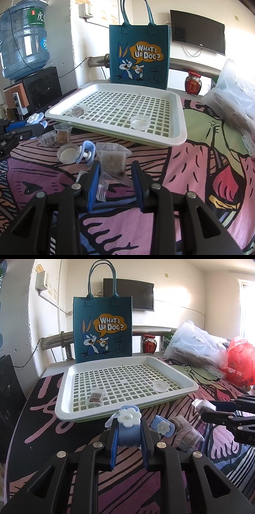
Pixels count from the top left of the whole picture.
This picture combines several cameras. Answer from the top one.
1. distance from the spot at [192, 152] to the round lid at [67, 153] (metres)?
0.230 m.
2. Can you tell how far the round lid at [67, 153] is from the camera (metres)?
0.192 m.
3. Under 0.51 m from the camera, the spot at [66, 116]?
Yep.
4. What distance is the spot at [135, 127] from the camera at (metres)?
0.231 m.
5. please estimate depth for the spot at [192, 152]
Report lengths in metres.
0.201 m.
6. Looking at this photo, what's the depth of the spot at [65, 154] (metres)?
0.189 m.
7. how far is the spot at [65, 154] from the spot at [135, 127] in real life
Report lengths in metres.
0.139 m.
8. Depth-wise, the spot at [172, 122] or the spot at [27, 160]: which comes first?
The spot at [27, 160].
